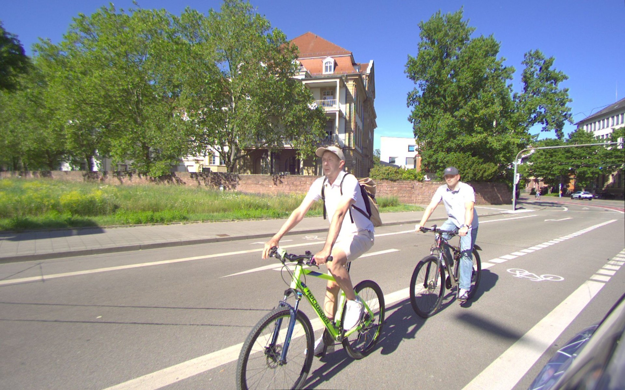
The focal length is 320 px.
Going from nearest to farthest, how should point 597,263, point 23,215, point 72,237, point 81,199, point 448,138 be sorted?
point 597,263 < point 72,237 < point 23,215 < point 81,199 < point 448,138

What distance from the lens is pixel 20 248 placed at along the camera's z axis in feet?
23.1

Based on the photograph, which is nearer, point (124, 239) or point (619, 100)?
point (124, 239)

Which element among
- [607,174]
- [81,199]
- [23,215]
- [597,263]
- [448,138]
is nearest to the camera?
[597,263]

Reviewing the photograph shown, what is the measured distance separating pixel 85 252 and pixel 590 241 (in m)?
14.3

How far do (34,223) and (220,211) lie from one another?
20.9 ft

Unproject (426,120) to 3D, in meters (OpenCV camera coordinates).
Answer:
(14.55, -8.37, 39.80)

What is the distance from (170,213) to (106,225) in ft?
6.84

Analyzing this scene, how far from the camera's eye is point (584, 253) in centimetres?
816

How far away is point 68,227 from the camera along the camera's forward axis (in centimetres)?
942

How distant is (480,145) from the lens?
31.8 metres

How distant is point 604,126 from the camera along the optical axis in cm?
7684

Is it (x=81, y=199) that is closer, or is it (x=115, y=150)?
(x=81, y=199)

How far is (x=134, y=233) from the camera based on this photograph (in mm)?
9258

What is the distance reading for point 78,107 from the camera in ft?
102

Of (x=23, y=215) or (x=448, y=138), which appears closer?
(x=23, y=215)

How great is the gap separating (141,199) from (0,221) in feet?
13.4

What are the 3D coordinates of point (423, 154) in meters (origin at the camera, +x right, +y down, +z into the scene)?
(21.73, -6.65, 60.84)

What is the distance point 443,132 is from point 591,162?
63895mm

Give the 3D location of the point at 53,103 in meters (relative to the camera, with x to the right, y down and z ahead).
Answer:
(-24.36, -8.06, 30.85)

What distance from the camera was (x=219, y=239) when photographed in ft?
30.7

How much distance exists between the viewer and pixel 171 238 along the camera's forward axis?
8.79 metres

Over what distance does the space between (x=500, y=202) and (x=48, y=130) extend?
4804 centimetres
